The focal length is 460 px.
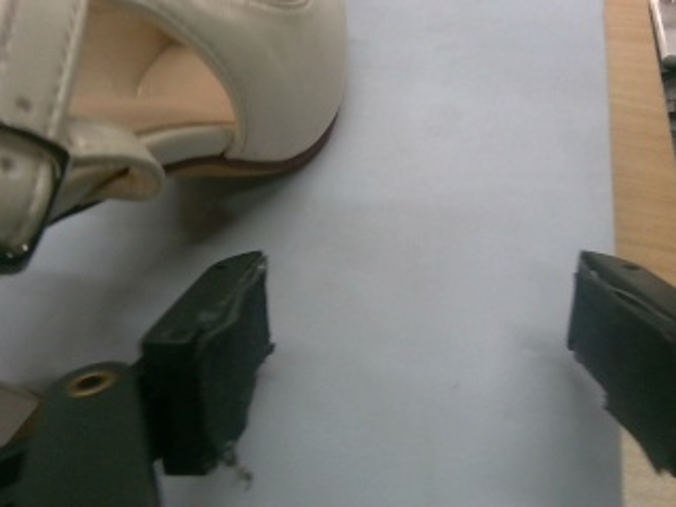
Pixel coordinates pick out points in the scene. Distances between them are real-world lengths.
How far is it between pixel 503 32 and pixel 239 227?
14.6cm

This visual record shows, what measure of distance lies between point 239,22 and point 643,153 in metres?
0.156

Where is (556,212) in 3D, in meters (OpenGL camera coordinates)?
(0.067, 0.013, -0.135)

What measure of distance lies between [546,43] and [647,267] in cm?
10.8

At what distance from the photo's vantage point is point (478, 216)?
0.450 ft

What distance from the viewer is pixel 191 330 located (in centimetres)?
6.9

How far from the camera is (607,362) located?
7.7cm

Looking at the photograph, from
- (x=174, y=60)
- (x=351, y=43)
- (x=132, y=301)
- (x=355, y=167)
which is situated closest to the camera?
(x=132, y=301)

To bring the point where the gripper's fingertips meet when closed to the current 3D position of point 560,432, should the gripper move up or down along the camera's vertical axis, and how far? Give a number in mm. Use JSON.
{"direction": "down", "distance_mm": 34}

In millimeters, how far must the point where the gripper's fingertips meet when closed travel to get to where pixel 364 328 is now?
20

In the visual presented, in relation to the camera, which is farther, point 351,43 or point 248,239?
point 351,43

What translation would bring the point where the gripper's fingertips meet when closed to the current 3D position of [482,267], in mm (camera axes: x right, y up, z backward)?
(22, 3, -16)

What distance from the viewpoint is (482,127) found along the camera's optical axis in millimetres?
160

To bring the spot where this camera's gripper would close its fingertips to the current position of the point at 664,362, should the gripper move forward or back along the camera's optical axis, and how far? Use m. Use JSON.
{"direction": "back", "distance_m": 0.048}

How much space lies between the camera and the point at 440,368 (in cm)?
11.1

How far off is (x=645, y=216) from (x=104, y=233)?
0.178m

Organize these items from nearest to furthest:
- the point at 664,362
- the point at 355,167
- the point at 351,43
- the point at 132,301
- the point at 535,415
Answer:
the point at 664,362 < the point at 535,415 < the point at 132,301 < the point at 355,167 < the point at 351,43

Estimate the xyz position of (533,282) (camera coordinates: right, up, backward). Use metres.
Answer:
(0.054, -0.008, -0.122)

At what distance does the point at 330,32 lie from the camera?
0.472ft

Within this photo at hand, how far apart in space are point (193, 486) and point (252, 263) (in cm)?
4.2

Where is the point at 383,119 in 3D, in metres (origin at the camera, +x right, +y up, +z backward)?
(0.017, 0.049, -0.167)

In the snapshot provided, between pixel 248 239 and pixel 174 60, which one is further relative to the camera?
pixel 174 60

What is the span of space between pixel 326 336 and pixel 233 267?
3.8 cm

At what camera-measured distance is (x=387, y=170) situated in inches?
5.97

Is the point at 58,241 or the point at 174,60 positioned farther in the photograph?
the point at 174,60

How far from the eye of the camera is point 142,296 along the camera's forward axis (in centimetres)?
13.1

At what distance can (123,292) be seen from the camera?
0.133 metres
